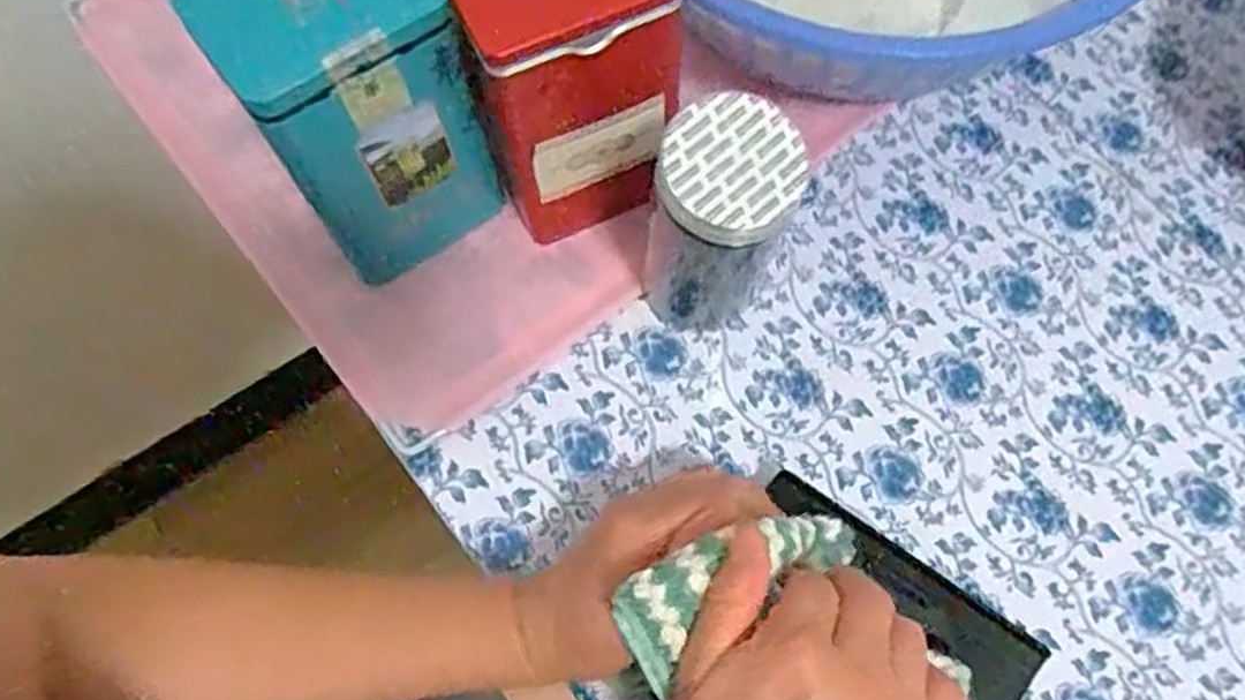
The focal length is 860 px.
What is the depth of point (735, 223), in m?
0.35
